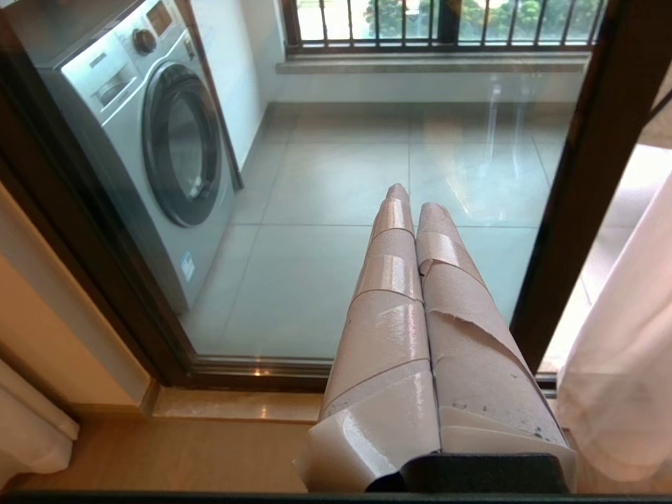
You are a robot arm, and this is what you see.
how far away is the spot at x=5, y=108 from the camera in this shot
[cm] No need to be exact. Write numbers in words. Answer: seventy centimetres
What distance separates the spot at x=46, y=423 from the camera (cm)? No need to be exact. Write numbers in words. Answer: one hundred eighteen centimetres
Report the point-to-point distance between the spot at x=113, y=338 and the spot at x=40, y=390. [cm] No need to be exact. Write numbers in words. Answer: twenty-eight centimetres
